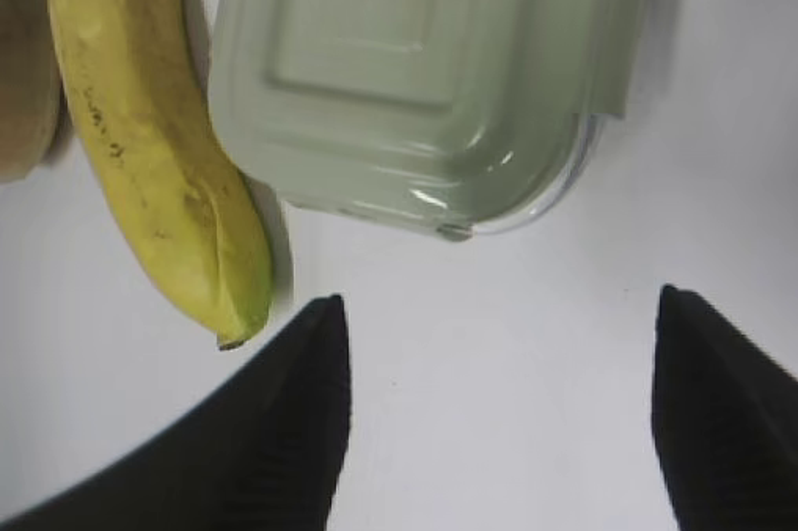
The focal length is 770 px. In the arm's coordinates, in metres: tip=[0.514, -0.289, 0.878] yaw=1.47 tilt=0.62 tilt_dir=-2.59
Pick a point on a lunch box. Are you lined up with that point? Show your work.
Lunch box: at (426, 11)
Where the gripper would land if it went straight down: (631, 295)
Gap right in the picture ~ -0.031 m
Gap up in the picture ~ 0.066 m
Picture right, in the arm's axes = (cos(yaw), sin(yaw)) = (cos(1.47), sin(1.47)) = (0.101, 0.995)
Picture up, in the arm's axes = (-sin(yaw), cos(yaw)) = (-0.995, 0.101)
Move = gap right * picture right + gap up * picture up = -0.031 * (0.101, 0.995) + 0.066 * (-0.995, 0.101) = (-0.069, -0.024) m
Target = tip + move = (0.514, -0.289) + (-0.069, -0.024) = (0.445, -0.313) m
Distance to move = sqrt((-0.069)**2 + (-0.024)**2) = 0.073 m
Lined up (within 0.02 m)? 0.073 >= 0.02, so no
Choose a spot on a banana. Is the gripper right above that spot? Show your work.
Banana: at (134, 90)
Where the gripper would land if it went straight down: (631, 295)
Gap right in the picture ~ -0.152 m
Gap up in the picture ~ 0.064 m
Picture right, in the arm's axes = (cos(yaw), sin(yaw)) = (cos(1.47), sin(1.47)) = (0.101, 0.995)
Picture up, in the arm's axes = (-sin(yaw), cos(yaw)) = (-0.995, 0.101)
Move = gap right * picture right + gap up * picture up = -0.152 * (0.101, 0.995) + 0.064 * (-0.995, 0.101) = (-0.079, -0.145) m
Target = tip + move = (0.514, -0.289) + (-0.079, -0.145) = (0.435, -0.434) m
Distance to move = sqrt((-0.079)**2 + (-0.145)**2) = 0.165 m
Lined up (within 0.02 m)? 0.165 >= 0.02, so no
